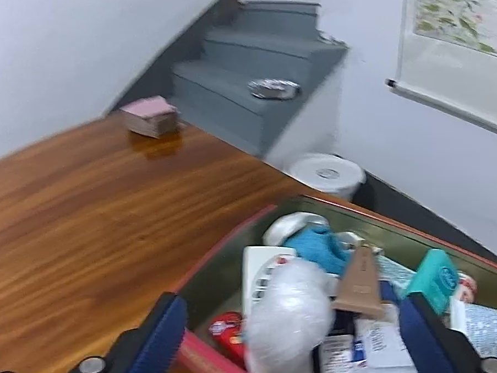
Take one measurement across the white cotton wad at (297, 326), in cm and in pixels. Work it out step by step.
True size ≈ 4.2 cm
Opposite edges: (252, 308), (324, 338)
Apparent size = √((324 - 252)² + (338 - 308)²) = 78 px
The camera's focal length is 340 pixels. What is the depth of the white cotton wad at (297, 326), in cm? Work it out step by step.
Depth = focal length × true size / apparent size = 340 × 4.2 / 78 = 18.3 cm
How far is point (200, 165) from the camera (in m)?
0.48
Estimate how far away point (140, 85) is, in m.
1.69
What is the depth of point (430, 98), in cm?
107.8
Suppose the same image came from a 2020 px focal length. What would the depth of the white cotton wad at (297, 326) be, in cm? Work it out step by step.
Depth = focal length × true size / apparent size = 2020 × 4.2 / 78 = 108.8 cm
